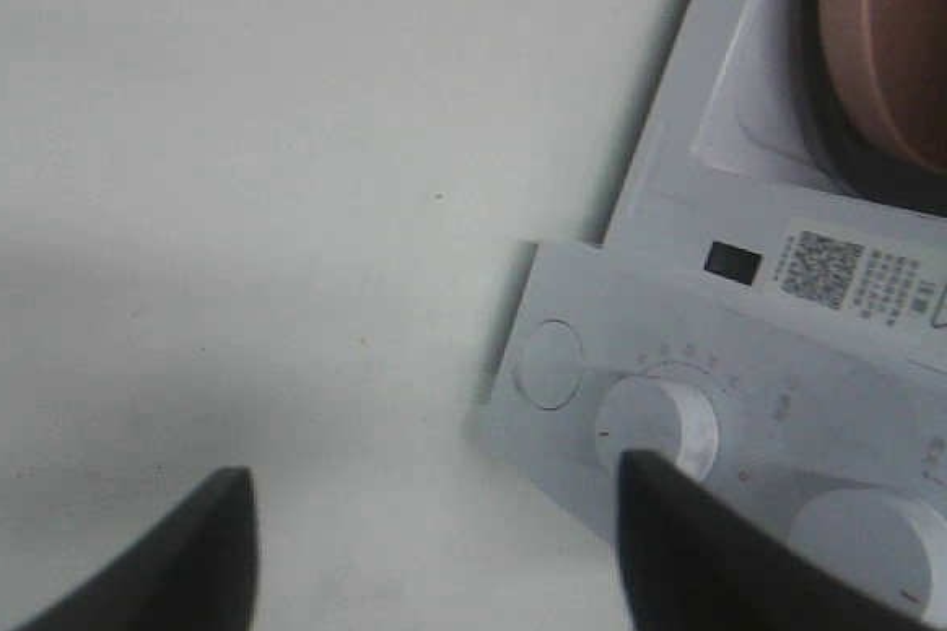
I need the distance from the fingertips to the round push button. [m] 0.204m.
